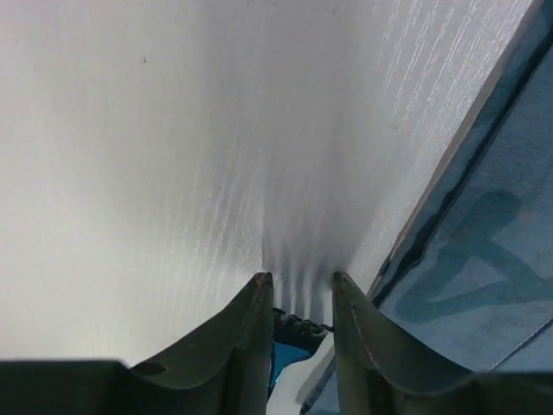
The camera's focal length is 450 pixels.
Which sits in front relative to the camera, the surface at (93, 213) or the surface at (160, 113)? Reply in plain English.
=> When the surface at (93, 213) and the surface at (160, 113) are compared by distance to the camera, the closer is the surface at (160, 113).
Of the surface at (365, 131) and the surface at (254, 239), is the latter farther from the camera?
=> yes
Depth-wise, the surface at (82, 139) or the surface at (116, 8): which comes first? Reply in plain English.
=> Looking at the surface at (82, 139) and the surface at (116, 8), what sits nearer the lens is the surface at (116, 8).
